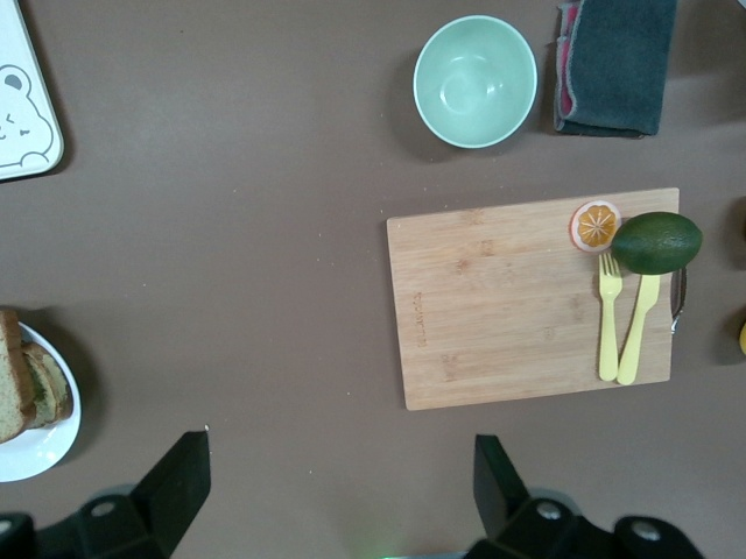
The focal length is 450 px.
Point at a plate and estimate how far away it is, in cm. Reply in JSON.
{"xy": [35, 451], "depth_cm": 55.0}
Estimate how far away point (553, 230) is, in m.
0.507
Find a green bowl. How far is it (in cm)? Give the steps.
Location: (474, 70)
Endpoints: (414, 81), (536, 81)
Size in pixels = 536 - 414 = 122 px
Real size ≈ 11.8 cm
Distance = focal length · real size / size in pixels = 450 · 11.8 / 122 = 43.5 cm
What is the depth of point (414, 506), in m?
0.605
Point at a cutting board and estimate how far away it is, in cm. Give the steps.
Location: (498, 302)
Endpoints: (531, 203), (552, 394)
Size in pixels = √((552 - 531)² + (394 - 203)²) = 192 px
Real size ≈ 23.7 cm
Distance = focal length · real size / size in pixels = 450 · 23.7 / 192 = 55.5 cm
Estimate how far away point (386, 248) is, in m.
0.523
